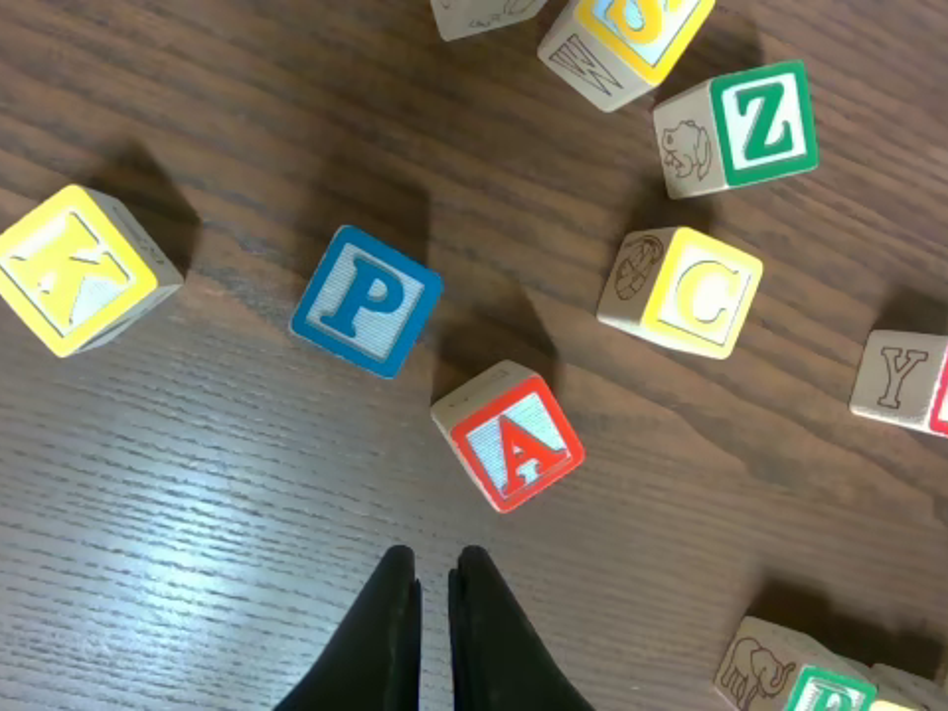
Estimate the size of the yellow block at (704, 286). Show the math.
True size ≈ 3.1 cm
Endpoints: (682, 349), (721, 243)
Size in pixels = √((721 - 682)² + (349 - 243)²) = 113 px
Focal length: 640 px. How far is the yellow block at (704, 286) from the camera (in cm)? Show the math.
Depth = focal length · true size / size in pixels = 640 · 3.1 / 113 = 17.6 cm
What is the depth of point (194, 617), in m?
0.195
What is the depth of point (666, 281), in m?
0.174
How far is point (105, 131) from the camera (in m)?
0.174
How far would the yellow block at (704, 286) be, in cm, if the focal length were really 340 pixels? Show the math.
Depth = focal length · true size / size in pixels = 340 · 3.1 / 113 = 9.3 cm
